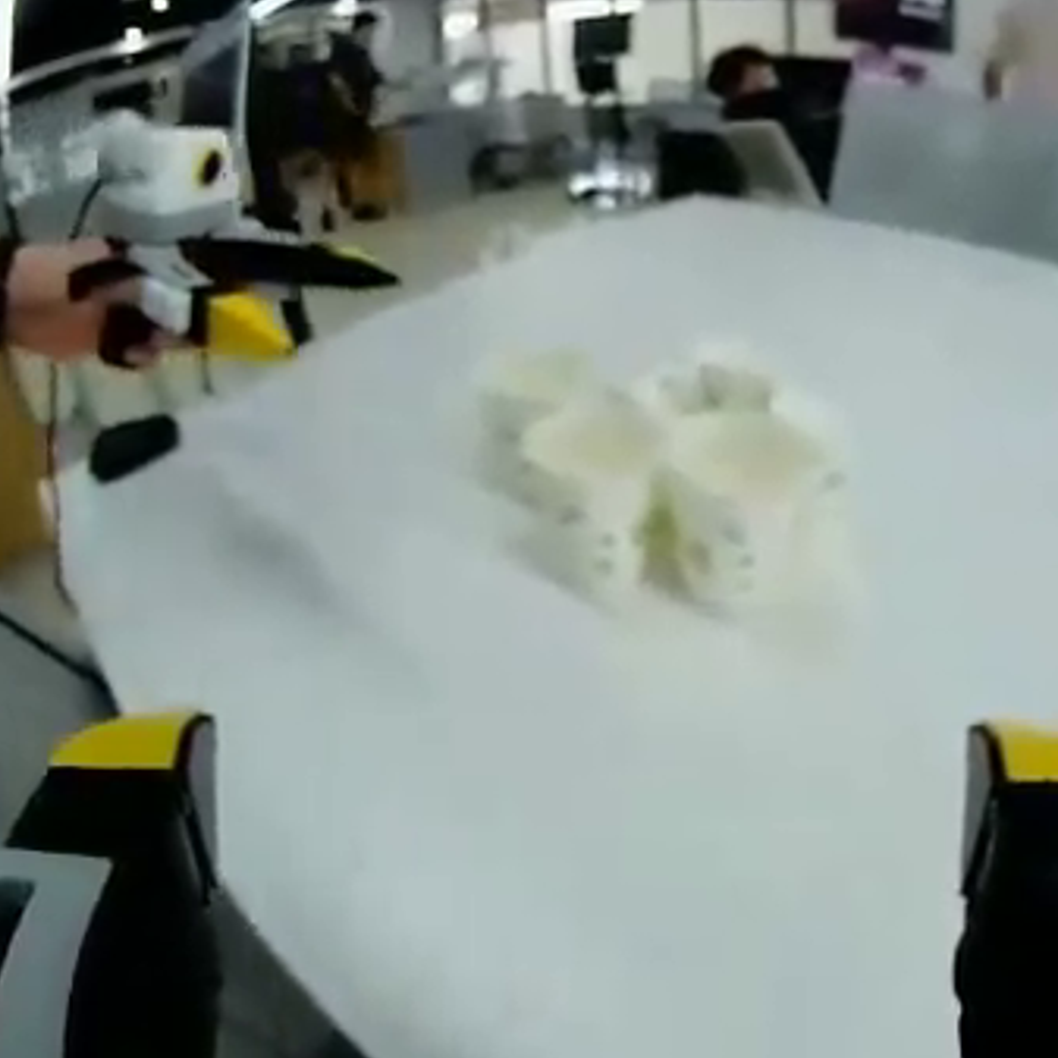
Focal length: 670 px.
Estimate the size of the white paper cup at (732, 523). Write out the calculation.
Real size ≈ 10.4 cm
Opposite edges: (708, 605), (767, 413)
Size in the image = sqrt((767 - 708)^2 + (605 - 413)^2) = 201 px
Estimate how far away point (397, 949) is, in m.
0.190
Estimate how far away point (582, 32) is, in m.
4.221
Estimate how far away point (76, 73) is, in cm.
383.9
